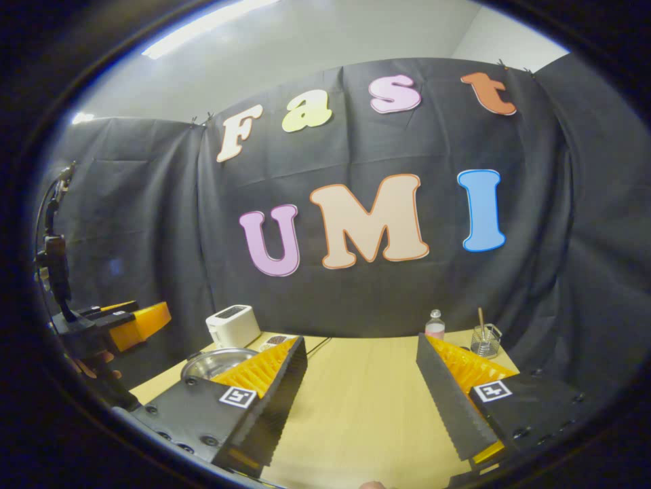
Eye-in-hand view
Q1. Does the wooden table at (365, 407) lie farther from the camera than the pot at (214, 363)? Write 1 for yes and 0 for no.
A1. 0

